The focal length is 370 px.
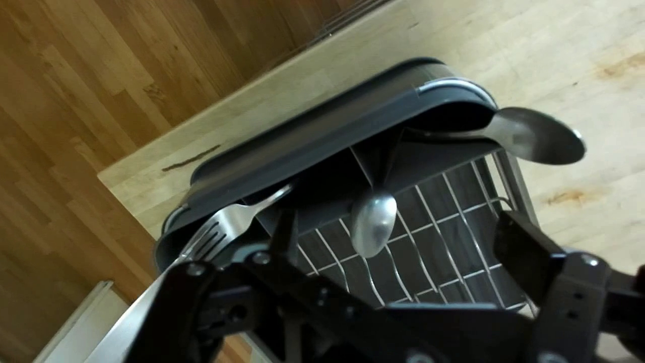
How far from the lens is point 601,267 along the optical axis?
0.111 m

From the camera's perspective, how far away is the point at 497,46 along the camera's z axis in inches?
14.69

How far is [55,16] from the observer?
4.012 feet

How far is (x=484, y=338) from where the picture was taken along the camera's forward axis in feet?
0.279

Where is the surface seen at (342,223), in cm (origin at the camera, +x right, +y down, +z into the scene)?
(1.9, 4.6, 41.8)

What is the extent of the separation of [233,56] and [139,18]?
1.047 feet

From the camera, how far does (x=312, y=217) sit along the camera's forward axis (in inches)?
12.00

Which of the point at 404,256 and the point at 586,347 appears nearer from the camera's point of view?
the point at 586,347

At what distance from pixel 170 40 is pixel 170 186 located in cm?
96.9

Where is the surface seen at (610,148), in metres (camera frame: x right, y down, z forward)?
(0.323, -0.039, 0.419)

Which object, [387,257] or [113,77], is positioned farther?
[113,77]

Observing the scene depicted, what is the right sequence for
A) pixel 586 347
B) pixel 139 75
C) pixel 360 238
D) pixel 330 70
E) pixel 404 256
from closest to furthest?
pixel 586 347
pixel 360 238
pixel 330 70
pixel 404 256
pixel 139 75

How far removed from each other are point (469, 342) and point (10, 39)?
5.580ft

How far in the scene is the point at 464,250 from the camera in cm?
42.6

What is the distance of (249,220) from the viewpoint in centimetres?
29.8

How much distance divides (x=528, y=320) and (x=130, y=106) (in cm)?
149.7

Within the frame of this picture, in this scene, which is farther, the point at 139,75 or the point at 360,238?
the point at 139,75

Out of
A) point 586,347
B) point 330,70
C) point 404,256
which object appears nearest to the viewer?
point 586,347

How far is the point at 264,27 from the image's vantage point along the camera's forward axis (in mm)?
1203

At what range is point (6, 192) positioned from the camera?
60.58 inches

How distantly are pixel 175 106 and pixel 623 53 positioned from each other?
1286 millimetres

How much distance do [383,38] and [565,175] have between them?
27.1 centimetres

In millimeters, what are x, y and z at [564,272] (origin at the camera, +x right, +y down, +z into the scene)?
(68, 26, 106)
